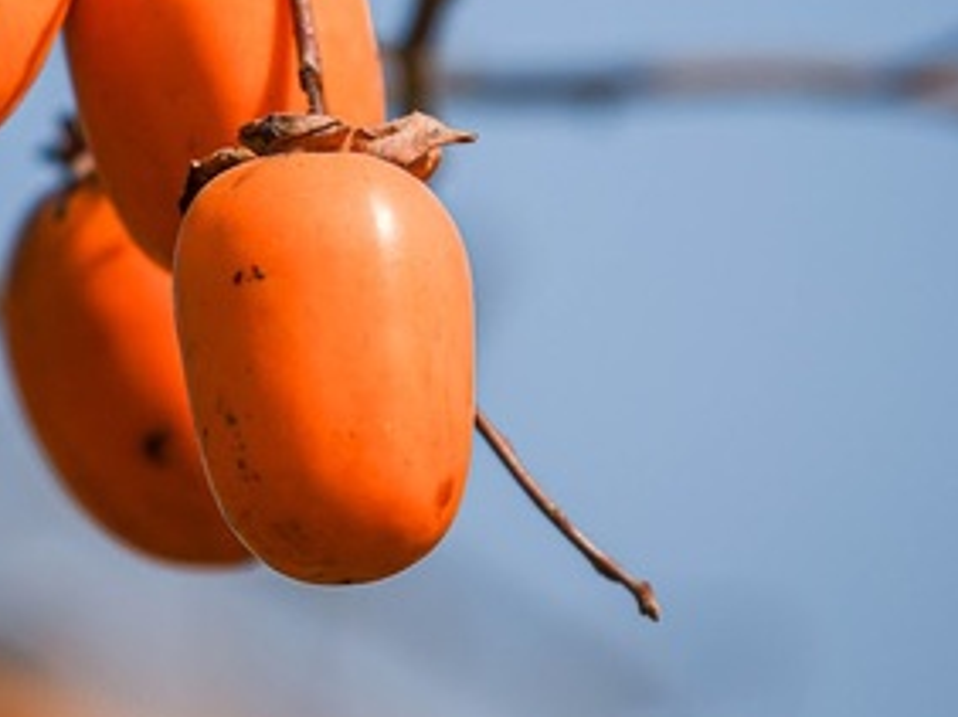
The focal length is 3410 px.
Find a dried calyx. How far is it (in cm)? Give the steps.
Location: (331, 137)
Opposite edges: (188, 168), (473, 134)
Span in pixels = sqrt((473 - 188)^2 + (168 - 134)^2) = 287 px
Actual span: about 4.2 cm
Distance = focal length * actual span / span in pixels = 3410 * 4.2 / 287 = 49.9 cm
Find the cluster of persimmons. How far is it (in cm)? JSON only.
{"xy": [188, 175], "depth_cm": 50.6}
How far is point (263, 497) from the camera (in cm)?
47.2
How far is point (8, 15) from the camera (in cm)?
49.0
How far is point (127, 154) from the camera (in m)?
0.518
